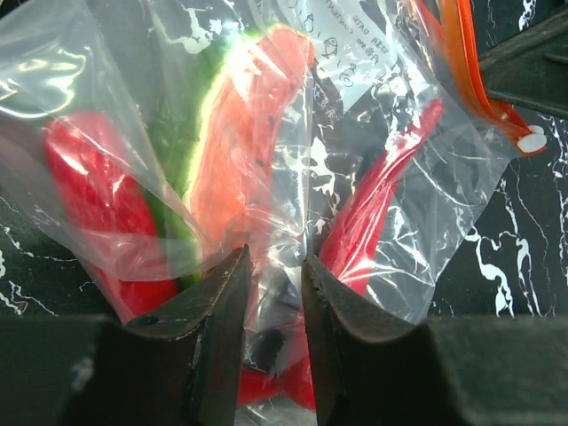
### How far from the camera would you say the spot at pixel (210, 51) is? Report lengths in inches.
About 6.4 in

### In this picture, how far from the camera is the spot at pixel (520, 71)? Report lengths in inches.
About 6.5 in

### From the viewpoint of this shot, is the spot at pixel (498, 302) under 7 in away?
No

